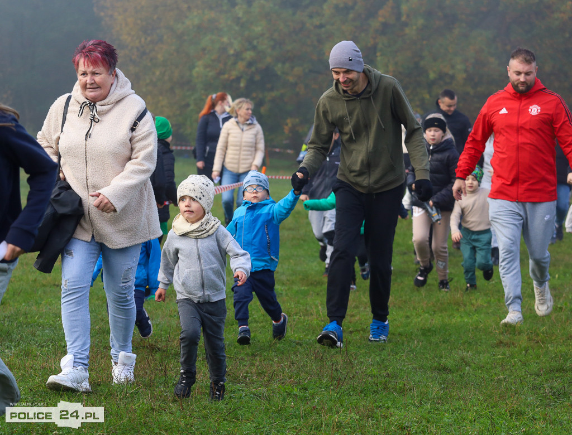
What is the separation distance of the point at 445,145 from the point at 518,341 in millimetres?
5578

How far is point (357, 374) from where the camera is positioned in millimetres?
10727

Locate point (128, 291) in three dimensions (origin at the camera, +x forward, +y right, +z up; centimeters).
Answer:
(1000, -107, -51)

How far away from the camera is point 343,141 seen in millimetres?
12734

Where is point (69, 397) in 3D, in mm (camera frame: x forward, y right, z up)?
(9078, -1339, -1114)

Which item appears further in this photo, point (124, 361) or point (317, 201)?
point (317, 201)

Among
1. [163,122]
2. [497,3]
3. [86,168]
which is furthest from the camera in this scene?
[497,3]

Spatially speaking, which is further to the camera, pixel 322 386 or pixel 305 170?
pixel 305 170

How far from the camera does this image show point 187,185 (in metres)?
9.61

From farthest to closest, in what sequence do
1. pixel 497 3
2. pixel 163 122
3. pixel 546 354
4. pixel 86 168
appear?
pixel 497 3 > pixel 163 122 > pixel 546 354 > pixel 86 168

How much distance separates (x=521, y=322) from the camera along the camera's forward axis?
14.2m

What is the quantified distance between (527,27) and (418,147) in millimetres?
57655

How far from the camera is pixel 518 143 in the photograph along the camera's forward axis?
13.5 metres

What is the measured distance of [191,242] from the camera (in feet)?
31.3

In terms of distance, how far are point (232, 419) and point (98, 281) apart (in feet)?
36.1

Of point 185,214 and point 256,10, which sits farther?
point 256,10

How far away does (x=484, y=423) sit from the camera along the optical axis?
28.6 feet

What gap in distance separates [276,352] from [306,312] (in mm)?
3586

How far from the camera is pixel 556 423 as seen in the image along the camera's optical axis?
349 inches

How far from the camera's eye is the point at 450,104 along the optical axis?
22.3 meters

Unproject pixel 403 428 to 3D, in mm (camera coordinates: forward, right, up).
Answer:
(8711, 695, -1251)

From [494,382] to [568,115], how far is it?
3.59 meters

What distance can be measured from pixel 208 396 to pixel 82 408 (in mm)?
1190
